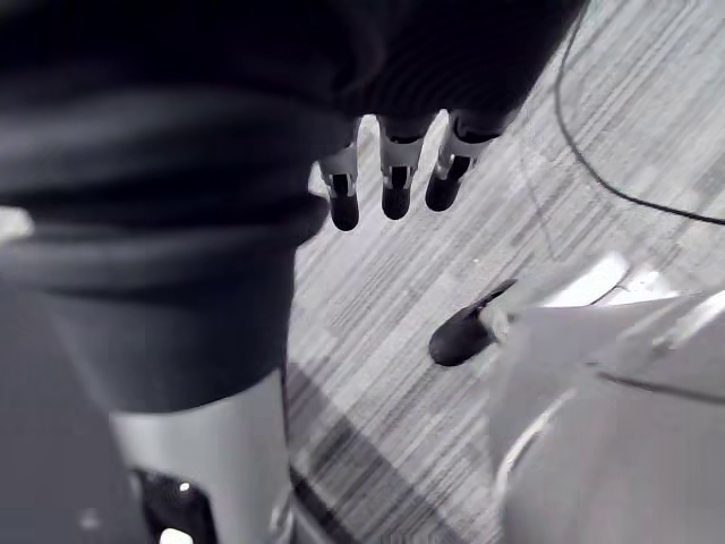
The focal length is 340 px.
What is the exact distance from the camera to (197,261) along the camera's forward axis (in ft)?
0.18

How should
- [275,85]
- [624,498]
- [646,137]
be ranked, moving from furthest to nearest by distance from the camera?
[646,137] > [624,498] > [275,85]

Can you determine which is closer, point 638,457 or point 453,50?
point 453,50

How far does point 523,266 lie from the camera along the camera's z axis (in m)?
0.55

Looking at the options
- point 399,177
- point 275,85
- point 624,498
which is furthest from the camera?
point 399,177

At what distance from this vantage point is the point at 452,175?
0.15m

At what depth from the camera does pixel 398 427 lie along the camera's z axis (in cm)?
60.5

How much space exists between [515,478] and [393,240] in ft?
1.65

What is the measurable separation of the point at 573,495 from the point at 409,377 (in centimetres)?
49.6

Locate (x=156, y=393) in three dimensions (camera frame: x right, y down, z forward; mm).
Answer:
(-34, 19, 61)

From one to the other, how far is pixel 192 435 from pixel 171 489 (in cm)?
1.3

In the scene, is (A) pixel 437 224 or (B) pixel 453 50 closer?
(B) pixel 453 50

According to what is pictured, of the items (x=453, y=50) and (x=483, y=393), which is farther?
(x=483, y=393)

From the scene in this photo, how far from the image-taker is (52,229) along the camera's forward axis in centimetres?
5.3

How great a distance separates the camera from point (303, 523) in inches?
14.93

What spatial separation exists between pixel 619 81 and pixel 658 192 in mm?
182

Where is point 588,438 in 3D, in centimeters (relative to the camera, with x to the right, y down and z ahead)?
(8.4, 5.4, 12.1)

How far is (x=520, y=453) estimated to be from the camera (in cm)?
14.4

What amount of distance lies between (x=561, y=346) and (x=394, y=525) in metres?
0.58

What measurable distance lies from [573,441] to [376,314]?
499mm

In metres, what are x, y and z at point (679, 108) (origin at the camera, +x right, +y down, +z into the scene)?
(0.484, -0.261, 0.496)

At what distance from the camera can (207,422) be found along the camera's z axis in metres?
0.07

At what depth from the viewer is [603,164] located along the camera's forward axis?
1.720 feet
